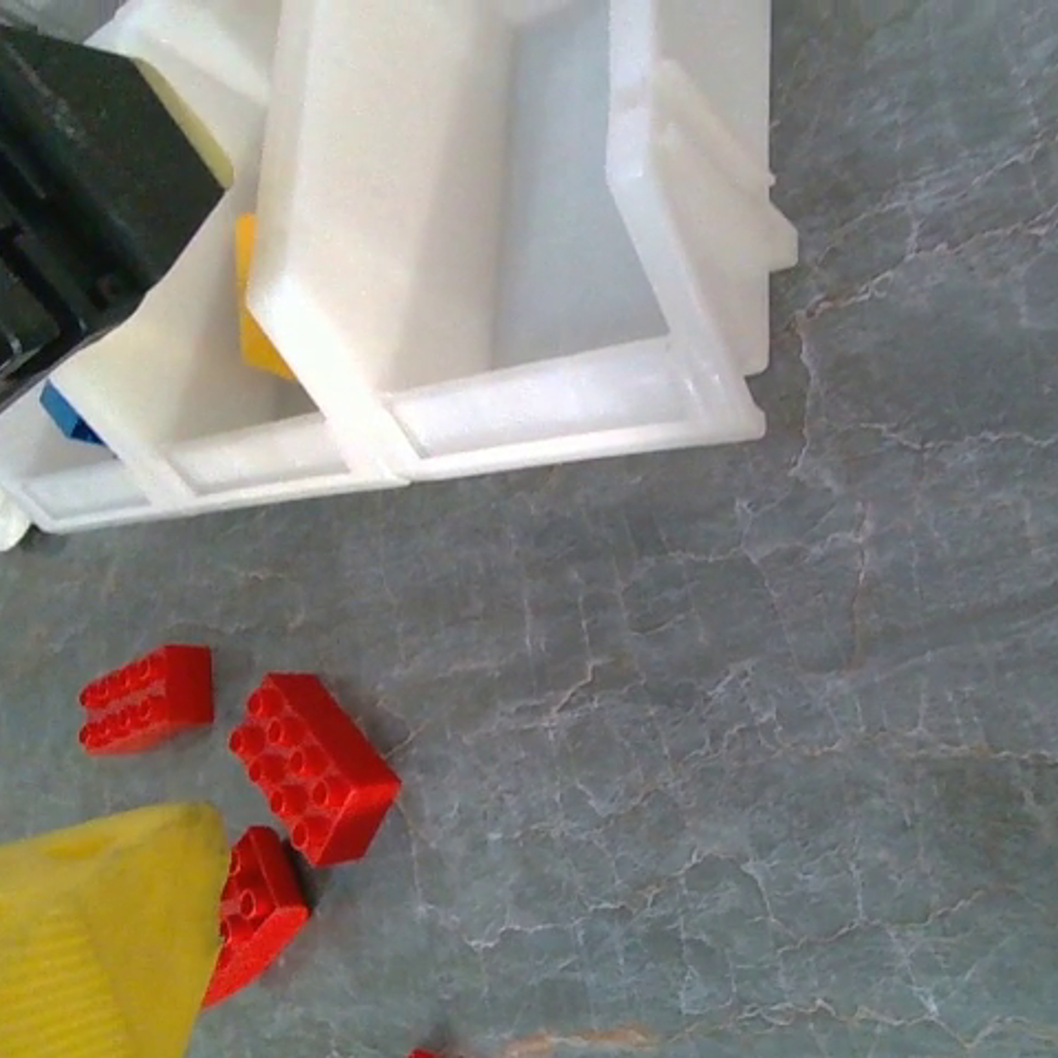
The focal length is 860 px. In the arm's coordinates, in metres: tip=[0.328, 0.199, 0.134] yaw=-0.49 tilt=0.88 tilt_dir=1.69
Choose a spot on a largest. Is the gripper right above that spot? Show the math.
Largest: at (314, 768)
Spot straight below the gripper: (966, 782)
Gap right in the image ≈ -0.199 m
Gap up in the image ≈ -0.002 m
Image right, in the arm's axes = (cos(yaw), sin(yaw)) = (cos(-0.49), sin(-0.49)) = (0.882, -0.471)
Image up, in the arm's axes = (-sin(yaw), cos(yaw)) = (0.471, 0.882)
Move = gap right · image right + gap up · image up = -0.199 · (0.882, -0.471) + (-0.002) · (0.471, 0.882) = (-0.176, 0.092) m
Goal = tip + move = (0.328, 0.199) + (-0.176, 0.092) = (0.152, 0.291) m
Distance to move = √((-0.176)² + 0.092²) = 0.199 m
Lined up (within 0.02 m)? 0.199 ≥ 0.02, so no
